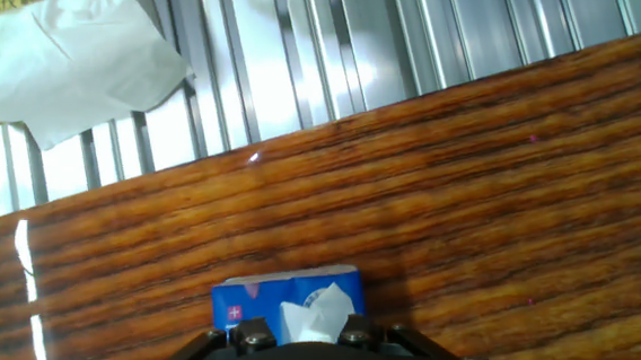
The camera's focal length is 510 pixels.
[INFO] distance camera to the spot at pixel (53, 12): 0.323 m.
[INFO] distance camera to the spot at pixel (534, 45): 0.371 m.
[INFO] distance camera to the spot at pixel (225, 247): 0.360 m.
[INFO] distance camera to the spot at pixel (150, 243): 0.362 m.
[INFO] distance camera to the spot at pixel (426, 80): 0.371 m.
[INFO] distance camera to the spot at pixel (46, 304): 0.359 m.
